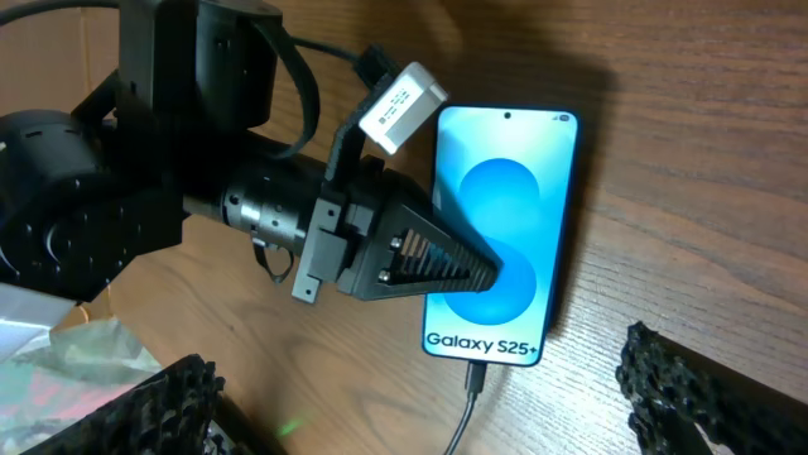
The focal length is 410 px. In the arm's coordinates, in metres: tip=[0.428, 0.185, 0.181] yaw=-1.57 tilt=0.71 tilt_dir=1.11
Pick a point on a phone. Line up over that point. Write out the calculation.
Phone: pixel (503, 145)
Spot straight below the gripper: (595, 252)
Offset right in the picture ≈ -0.041 m
Offset up in the picture ≈ 0.061 m
Picture right, in the arm's axes = (cos(yaw), sin(yaw)) = (cos(-1.57), sin(-1.57)) = (0.001, -1.000)
Picture up, in the arm's axes = (-sin(yaw), cos(yaw)) = (1.000, 0.001)
Move = offset right · picture right + offset up · picture up = -0.041 · (0.001, -1.000) + 0.061 · (1.000, 0.001) = (0.061, 0.041) m
Goal = tip + move = (0.428, 0.185) + (0.061, 0.041) = (0.489, 0.226) m
Length of the move = √(0.061² + 0.041²) = 0.073 m
Lined up before moving (within 0.02 m)? 0.073 ≥ 0.02, so no
